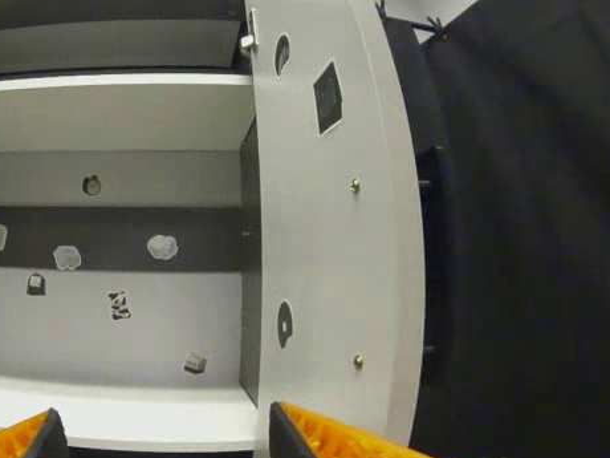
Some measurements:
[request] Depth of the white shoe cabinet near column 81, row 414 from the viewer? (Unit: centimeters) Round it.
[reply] approximately 43 cm
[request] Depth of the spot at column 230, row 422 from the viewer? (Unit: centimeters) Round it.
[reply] approximately 48 cm
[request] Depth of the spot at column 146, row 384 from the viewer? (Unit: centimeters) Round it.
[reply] approximately 63 cm
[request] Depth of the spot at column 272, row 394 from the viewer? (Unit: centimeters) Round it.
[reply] approximately 35 cm
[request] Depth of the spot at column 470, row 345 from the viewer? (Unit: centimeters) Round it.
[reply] approximately 109 cm
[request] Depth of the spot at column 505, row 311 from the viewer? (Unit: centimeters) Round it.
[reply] approximately 105 cm
